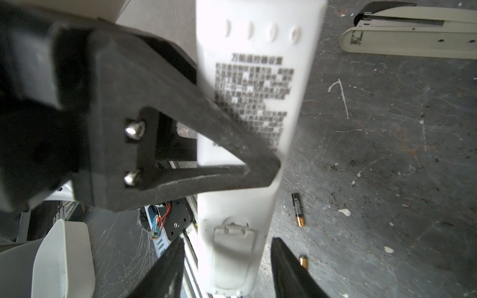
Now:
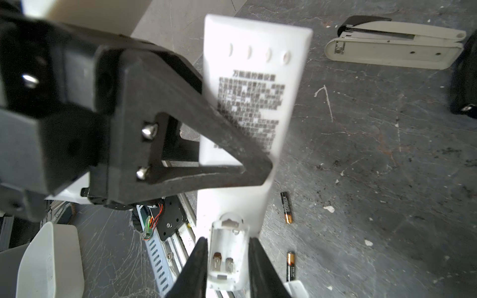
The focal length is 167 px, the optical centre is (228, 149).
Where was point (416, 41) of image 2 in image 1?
[445, 28]
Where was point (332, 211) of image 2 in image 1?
[347, 214]
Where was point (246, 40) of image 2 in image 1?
moved
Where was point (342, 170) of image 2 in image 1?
[359, 171]
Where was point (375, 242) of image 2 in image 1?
[396, 248]
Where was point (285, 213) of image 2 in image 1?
[297, 215]
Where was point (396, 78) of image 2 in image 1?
[421, 70]
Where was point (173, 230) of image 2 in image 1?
[180, 230]
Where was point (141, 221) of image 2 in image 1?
[149, 219]
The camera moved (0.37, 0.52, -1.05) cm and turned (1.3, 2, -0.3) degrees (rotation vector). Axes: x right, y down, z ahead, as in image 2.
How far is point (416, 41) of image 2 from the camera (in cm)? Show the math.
In image 1: (445, 28)
Lens distortion: small, but non-square pixels can throw off triangulation
Estimated depth ≈ 22.7 cm
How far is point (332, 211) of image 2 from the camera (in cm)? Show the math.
In image 1: (347, 214)
Lens distortion: small
Corrected for the turn = (347, 214) rotated by (-1.3, -2, 0.3) degrees = (339, 217)
Disparity in x = 339 - 332 = 7 px, too small to triangulate
Estimated depth ≈ 23.6 cm
